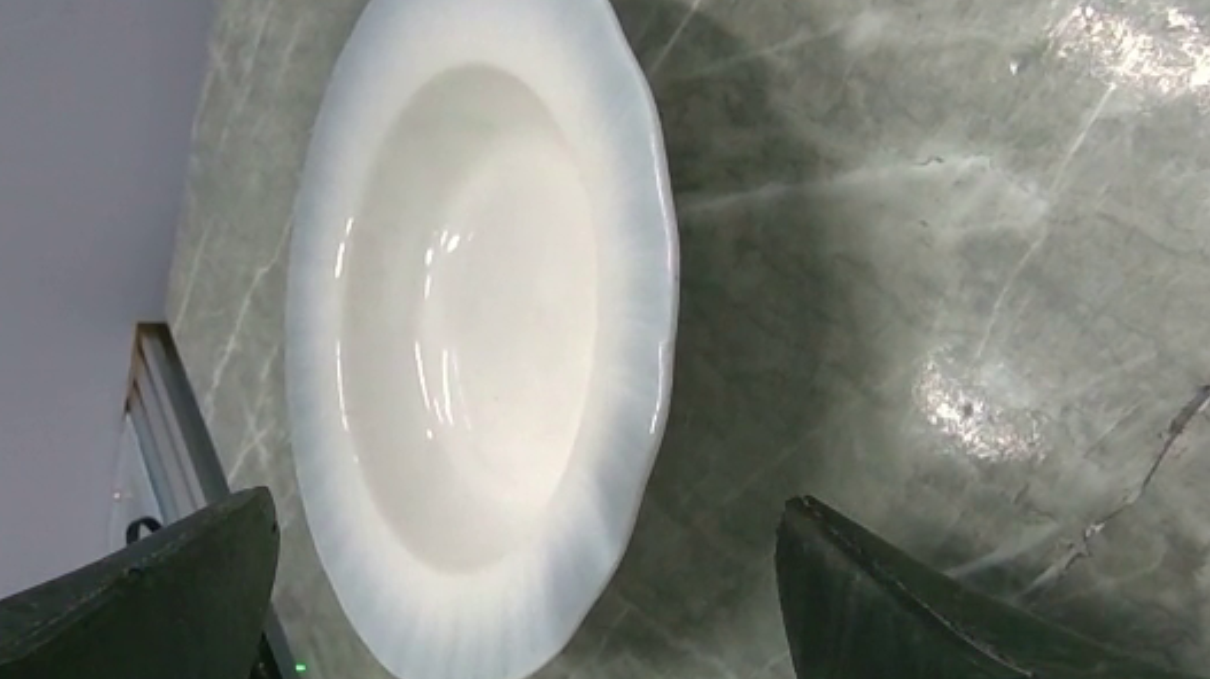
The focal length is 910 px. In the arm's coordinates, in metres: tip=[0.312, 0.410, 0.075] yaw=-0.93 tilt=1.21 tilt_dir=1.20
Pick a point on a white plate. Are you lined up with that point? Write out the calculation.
White plate: pixel (481, 308)
Spot straight below the gripper: (620, 507)
Error right in the image ≈ -0.091 m
Error up in the image ≈ 0.048 m
Image right, in the arm's axes = (cos(yaw), sin(yaw)) = (cos(-0.93), sin(-0.93)) = (0.598, -0.802)
Image up, in the arm's axes = (-sin(yaw), cos(yaw)) = (0.802, 0.598)
Move = error right × image right + error up × image up = -0.091 × (0.598, -0.802) + 0.048 × (0.802, 0.598) = (-0.016, 0.102) m
Target = tip + move = (0.312, 0.410) + (-0.016, 0.102) = (0.296, 0.512) m
Length of the move = √((-0.016)² + 0.102²) = 0.103 m
Lined up (within 0.02 m)? 0.103 ≥ 0.02, so no
